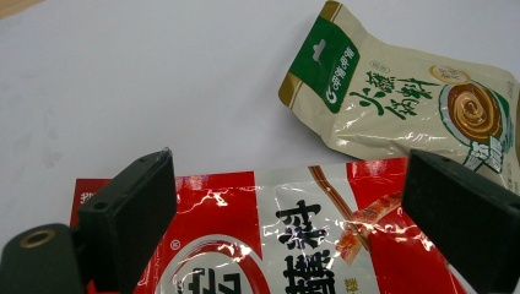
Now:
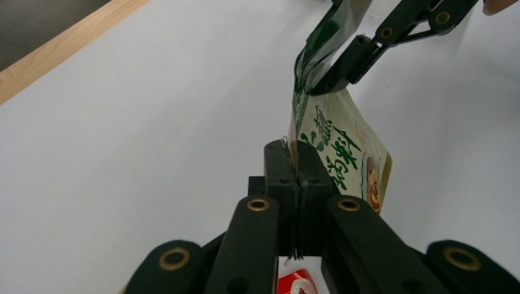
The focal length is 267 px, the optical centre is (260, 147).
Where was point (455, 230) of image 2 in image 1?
out of view
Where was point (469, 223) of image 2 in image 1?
out of view
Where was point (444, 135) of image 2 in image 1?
out of view
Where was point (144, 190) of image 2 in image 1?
[253, 63]
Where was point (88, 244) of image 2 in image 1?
[195, 97]
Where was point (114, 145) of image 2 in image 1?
[225, 20]
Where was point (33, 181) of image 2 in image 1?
[144, 36]
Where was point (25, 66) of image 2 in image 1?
out of view
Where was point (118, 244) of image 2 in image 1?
[225, 103]
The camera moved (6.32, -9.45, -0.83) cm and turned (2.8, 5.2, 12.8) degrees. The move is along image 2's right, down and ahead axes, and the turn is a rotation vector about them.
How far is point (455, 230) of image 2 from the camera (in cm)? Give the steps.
Match in image 1: out of view, so can't triangulate
Depth by eye ≈ 21.0 cm
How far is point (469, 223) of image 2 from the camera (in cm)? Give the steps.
Match in image 1: out of view, so can't triangulate
Depth by eye ≈ 21.2 cm
